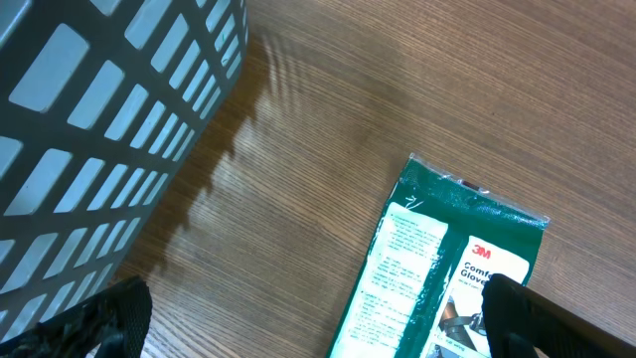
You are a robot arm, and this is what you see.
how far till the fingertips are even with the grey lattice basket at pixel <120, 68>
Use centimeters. Approximately 5.7 cm.
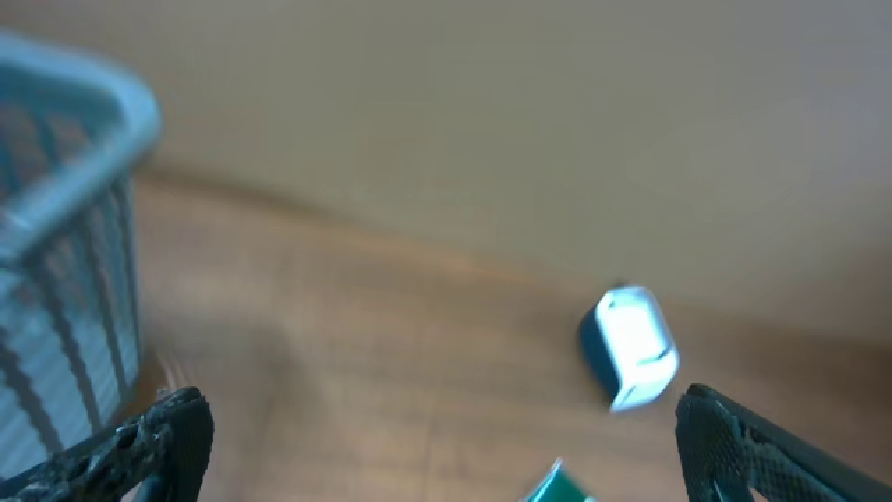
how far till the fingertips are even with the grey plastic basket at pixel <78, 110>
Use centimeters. Approximately 21.5 cm.
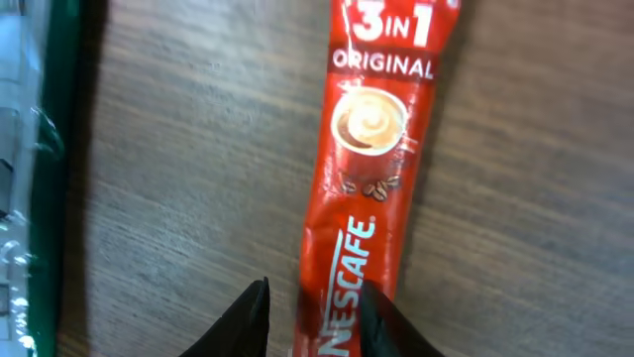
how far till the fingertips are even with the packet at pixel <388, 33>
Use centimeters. Approximately 0.9 cm.
